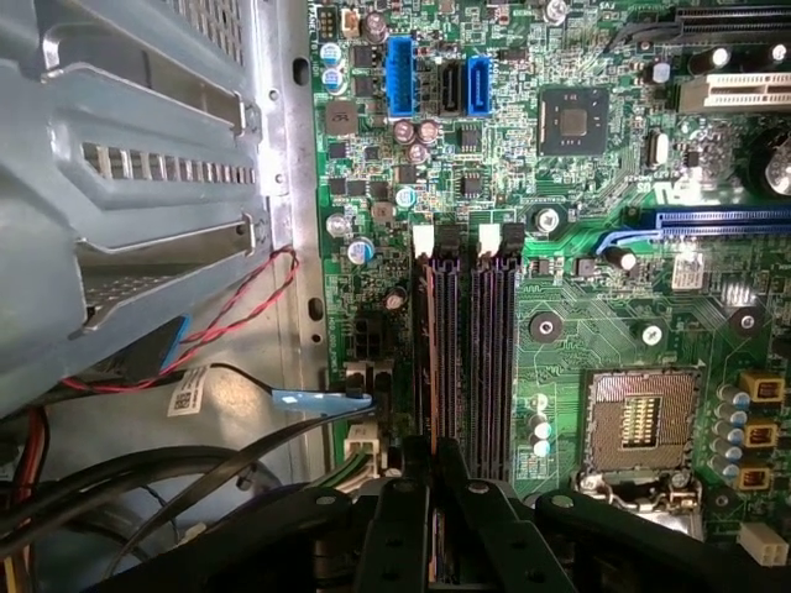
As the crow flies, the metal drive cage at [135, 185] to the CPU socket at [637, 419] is 7 inches.
